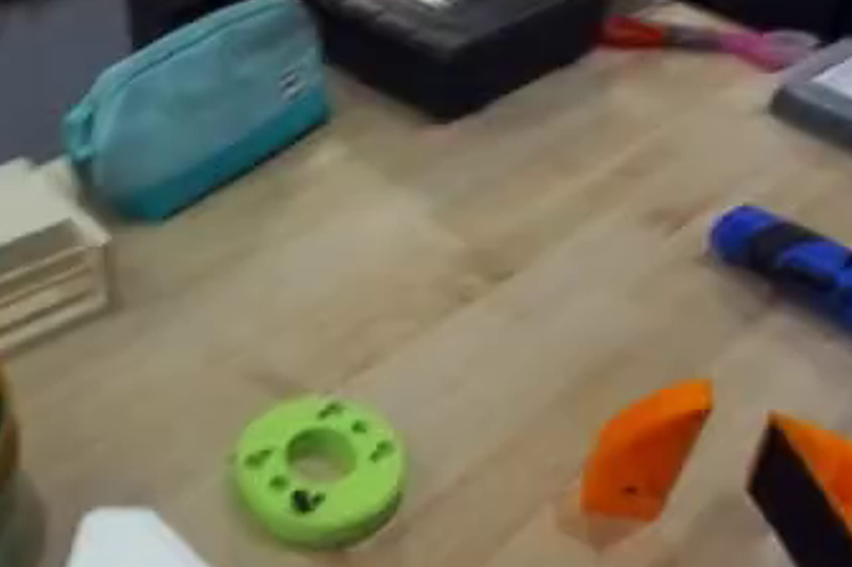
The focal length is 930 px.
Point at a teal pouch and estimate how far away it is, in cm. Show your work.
Position in the image: (186, 115)
Endpoints: (161, 40), (240, 173)
Apparent size = sqrt((240 - 161)^2 + (173 - 40)^2) = 155 px
Real size: about 10.6 cm
Depth = focal length * real size / apparent size = 930 * 10.6 / 155 = 63.6 cm
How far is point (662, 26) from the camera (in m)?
0.90
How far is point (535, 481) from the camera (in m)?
0.50
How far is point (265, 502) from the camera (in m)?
0.46
